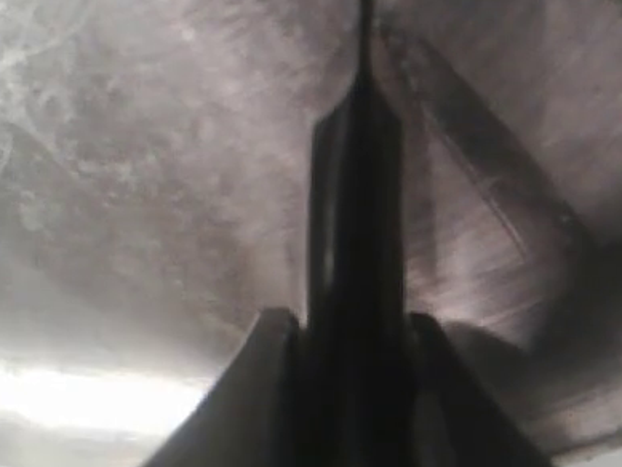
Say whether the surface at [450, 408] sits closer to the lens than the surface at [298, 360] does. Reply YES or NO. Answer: YES
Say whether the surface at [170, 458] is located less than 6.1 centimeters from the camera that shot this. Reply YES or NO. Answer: NO
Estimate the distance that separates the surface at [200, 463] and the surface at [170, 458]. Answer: 0.4 centimeters
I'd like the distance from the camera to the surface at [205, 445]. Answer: 8.6 centimeters
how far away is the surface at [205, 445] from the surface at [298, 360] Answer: 2.9 centimeters
